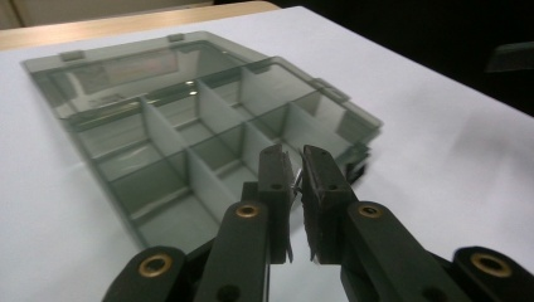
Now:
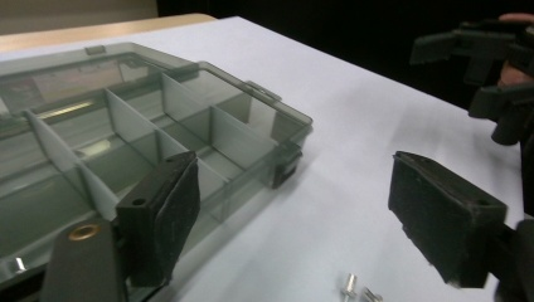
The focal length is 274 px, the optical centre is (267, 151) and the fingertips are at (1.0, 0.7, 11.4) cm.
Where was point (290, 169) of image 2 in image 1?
[358, 168]
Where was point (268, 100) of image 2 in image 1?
[338, 98]
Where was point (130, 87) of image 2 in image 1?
[214, 78]
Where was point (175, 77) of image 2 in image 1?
[252, 70]
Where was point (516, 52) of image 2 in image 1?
out of view
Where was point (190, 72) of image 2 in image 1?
[264, 65]
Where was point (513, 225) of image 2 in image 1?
out of view
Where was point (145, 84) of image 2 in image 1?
[227, 76]
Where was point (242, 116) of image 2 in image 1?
[310, 111]
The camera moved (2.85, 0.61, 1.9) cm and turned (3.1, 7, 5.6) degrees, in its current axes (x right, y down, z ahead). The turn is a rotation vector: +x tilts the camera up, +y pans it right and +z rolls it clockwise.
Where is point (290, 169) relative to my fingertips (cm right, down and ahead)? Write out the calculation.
Match in image 1: (358, 168)
Lens distortion: small
With the camera's turn undone = (358, 168) rotated by (-3.1, -7, -5.6) degrees = (324, 175)
Shift in x = 324 - 290 = 34 px
Pixels from centre = 324 - 267 = 57 px
Depth = (focal length * move right - pixels from centre * move ahead) / shift = (274 * 2.85 - 57 * 1.9) / 34 = (780.9 - 108.3) / 34 = 672.6 / 34 = 19.8 cm
Right of the camera = (x - centre x) * depth / focal length = (290 - 267) * 19.8 / 274 = 1.7 cm
Down from the camera = (y - centre y) * depth / focal length = (169 - 151) * 19.8 / 274 = 1.3 cm
From the fingertips = (right, down, depth) - fingertips = (1.7, 1.3, 19.8) - (1.0, 0.7, 11.4) = (0.7, 0.6, 8.4) cm
Between the fingers? no
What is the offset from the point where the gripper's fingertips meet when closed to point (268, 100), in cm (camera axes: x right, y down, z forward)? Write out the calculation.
Match in image 1: (338, 98)
Lens distortion: small
With the camera's turn undone = (338, 98) rotated by (-3.1, -7, -5.6) degrees = (298, 109)
Shift in x = 298 - 268 = 30 px
Pixels from centre = 298 - 267 = 31 px
Depth = (focal length * move right - pixels from centre * move ahead) / shift = (274 * 2.85 - 31 * 1.9) / 30 = (780.9 - 58.9) / 30 = 722 / 30 = 24.1 cm
Right of the camera = (x - centre x) * depth / focal length = (268 - 267) * 24.1 / 274 = 0.1 cm
Down from the camera = (y - centre y) * depth / focal length = (100 - 151) * 24.1 / 274 = -4.5 cm
From the fingertips = (right, down, depth) - fingertips = (0.1, -4.5, 24.1) - (1.0, 0.7, 11.4) = (-0.9, -5.2, 12.7) cm
Between the fingers? no
